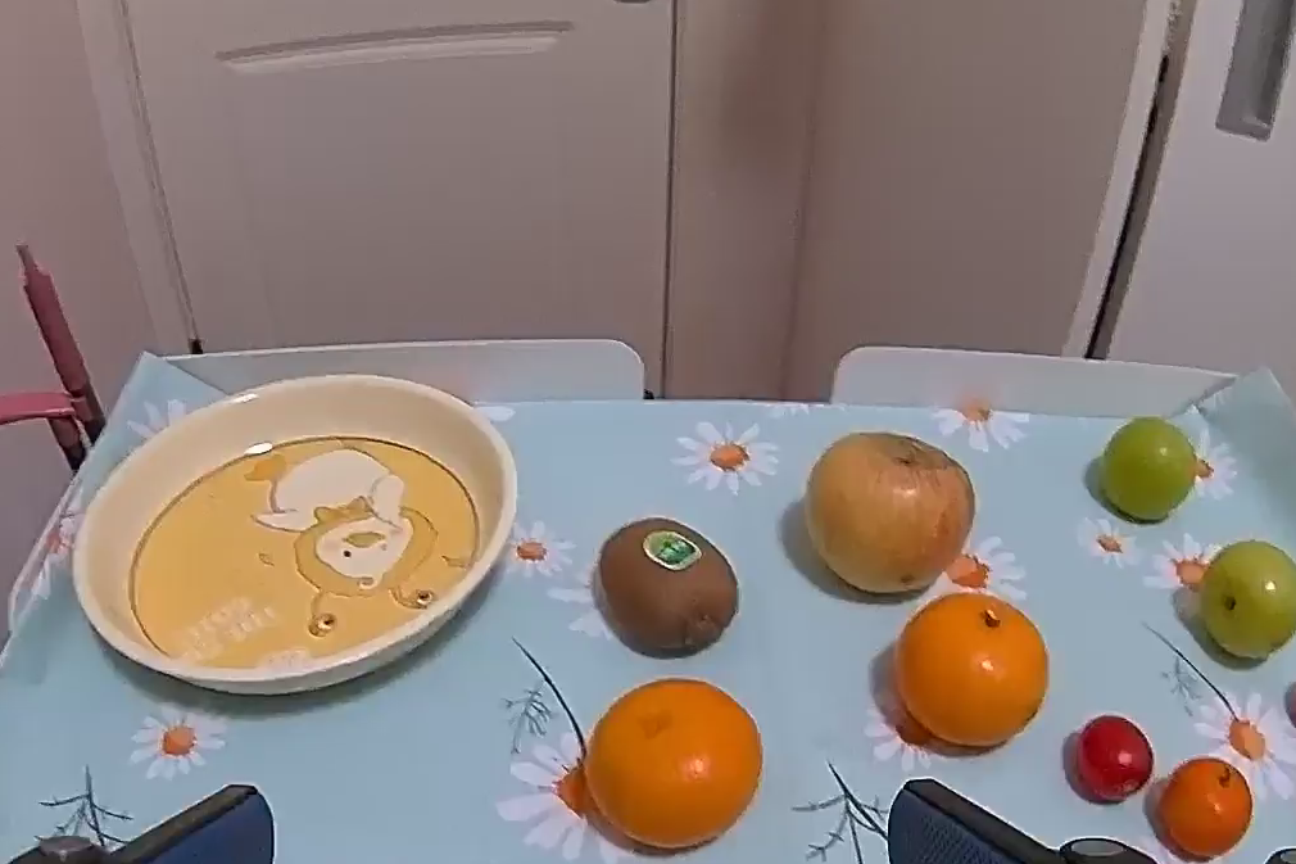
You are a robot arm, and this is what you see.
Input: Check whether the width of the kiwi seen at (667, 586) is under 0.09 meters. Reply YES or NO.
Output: YES
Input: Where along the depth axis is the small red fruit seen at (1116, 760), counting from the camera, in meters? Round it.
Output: About 0.32 meters
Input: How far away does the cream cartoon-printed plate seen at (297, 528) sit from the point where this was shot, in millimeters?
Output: About 442 millimeters
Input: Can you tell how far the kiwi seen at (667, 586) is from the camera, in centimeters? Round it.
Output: About 37 centimeters
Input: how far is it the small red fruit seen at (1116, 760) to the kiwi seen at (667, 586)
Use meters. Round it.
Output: About 0.19 meters
